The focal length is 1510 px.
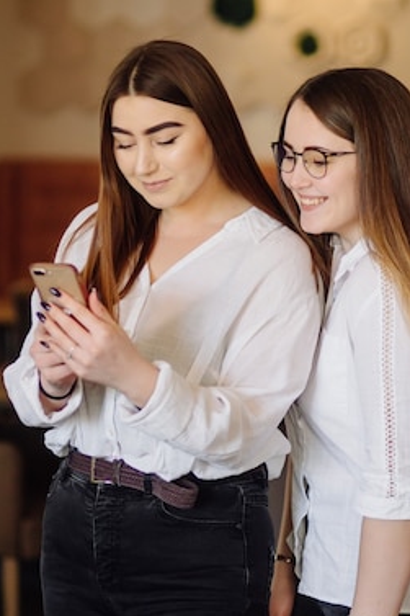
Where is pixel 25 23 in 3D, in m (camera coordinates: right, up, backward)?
(-0.91, 1.44, -7.64)

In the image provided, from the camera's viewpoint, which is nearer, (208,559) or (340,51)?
(208,559)

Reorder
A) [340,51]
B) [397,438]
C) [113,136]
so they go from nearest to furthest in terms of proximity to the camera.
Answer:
1. [397,438]
2. [113,136]
3. [340,51]

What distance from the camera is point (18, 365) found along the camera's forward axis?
7.04 ft

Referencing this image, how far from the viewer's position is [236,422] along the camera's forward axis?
1927 millimetres

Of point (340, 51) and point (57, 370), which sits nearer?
point (57, 370)

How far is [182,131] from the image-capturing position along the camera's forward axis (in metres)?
2.06

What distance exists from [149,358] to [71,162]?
564cm

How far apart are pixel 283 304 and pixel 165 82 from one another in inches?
13.6

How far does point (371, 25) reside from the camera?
7241mm

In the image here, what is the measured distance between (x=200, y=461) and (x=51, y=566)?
0.27m

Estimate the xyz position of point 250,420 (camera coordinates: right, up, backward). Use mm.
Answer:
(59, -144, -1940)

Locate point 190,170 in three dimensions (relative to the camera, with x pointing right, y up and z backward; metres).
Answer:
(-0.02, 0.19, -2.08)

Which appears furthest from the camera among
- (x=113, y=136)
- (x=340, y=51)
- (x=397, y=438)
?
(x=340, y=51)

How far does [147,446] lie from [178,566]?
0.53 ft

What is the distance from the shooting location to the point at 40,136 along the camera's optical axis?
25.4 ft

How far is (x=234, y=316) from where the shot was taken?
6.67 feet

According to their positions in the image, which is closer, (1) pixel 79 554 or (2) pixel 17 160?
(1) pixel 79 554

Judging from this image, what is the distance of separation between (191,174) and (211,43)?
18.1ft

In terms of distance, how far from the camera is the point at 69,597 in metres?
2.07

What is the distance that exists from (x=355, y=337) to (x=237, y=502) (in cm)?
32

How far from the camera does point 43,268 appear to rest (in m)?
1.90

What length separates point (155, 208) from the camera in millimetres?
2192
